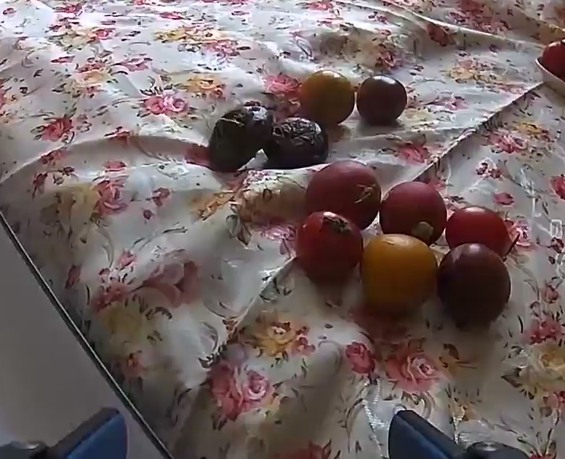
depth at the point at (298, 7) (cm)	46.4
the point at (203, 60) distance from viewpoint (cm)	39.1
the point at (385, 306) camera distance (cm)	24.6
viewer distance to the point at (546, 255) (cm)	28.4
